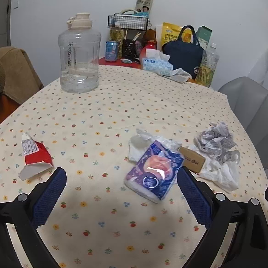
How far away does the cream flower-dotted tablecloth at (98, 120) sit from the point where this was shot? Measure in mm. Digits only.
285

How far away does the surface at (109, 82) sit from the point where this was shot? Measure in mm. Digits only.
447

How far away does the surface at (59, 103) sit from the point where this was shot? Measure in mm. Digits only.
309

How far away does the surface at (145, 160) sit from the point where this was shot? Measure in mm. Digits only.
187

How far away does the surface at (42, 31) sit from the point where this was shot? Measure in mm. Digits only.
814

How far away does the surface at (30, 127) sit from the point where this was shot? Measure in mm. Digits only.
231

